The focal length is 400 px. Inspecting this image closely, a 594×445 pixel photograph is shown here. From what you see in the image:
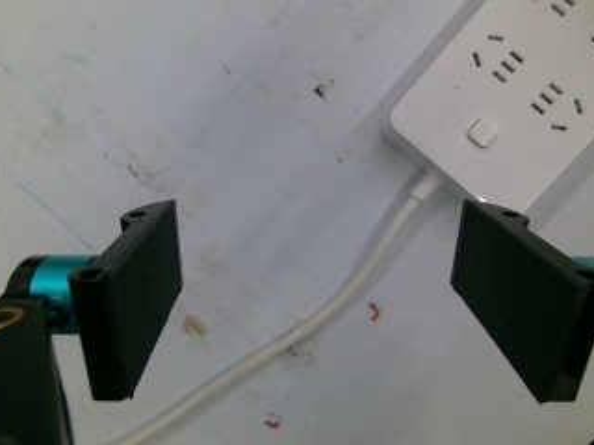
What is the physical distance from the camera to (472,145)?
20.9cm

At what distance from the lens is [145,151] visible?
24.9 cm

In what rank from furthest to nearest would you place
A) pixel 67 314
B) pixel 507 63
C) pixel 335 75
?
1. pixel 335 75
2. pixel 507 63
3. pixel 67 314

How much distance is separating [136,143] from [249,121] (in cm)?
7.3

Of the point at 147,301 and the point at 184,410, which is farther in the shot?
the point at 184,410

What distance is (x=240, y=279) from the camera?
9.79 inches

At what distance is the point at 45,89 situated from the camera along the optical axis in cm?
25.1

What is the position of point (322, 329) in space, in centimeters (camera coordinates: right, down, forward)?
(1.5, 6.5, 24.7)

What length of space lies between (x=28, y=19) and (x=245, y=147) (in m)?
0.164

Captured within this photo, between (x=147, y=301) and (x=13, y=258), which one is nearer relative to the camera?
(x=147, y=301)

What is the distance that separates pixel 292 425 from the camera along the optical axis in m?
0.251

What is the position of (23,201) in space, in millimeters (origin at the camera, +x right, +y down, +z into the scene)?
(-179, -14, 255)

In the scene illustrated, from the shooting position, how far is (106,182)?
25.1 centimetres

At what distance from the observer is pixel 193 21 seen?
0.244 metres

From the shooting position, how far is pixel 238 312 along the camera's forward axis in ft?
0.819

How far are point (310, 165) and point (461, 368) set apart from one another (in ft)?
0.494

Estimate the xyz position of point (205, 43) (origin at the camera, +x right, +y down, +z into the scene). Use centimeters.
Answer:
(-5.6, -11.0, 24.4)

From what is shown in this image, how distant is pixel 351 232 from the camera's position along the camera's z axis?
24.3 cm

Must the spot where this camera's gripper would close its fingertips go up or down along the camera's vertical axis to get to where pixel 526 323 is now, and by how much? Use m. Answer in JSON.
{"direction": "down", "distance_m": 0.019}

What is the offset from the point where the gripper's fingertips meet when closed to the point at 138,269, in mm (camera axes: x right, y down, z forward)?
(-39, 8, -28)

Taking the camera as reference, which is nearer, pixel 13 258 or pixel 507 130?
pixel 507 130

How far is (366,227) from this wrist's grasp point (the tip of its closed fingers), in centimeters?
13.6

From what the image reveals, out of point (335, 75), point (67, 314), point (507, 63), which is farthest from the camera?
point (335, 75)

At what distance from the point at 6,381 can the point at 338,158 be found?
0.210 meters

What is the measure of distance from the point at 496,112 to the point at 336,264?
11.8 centimetres

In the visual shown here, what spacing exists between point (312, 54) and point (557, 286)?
203 millimetres

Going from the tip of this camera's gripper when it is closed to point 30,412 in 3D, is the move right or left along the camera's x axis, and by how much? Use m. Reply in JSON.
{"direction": "left", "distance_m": 0.038}
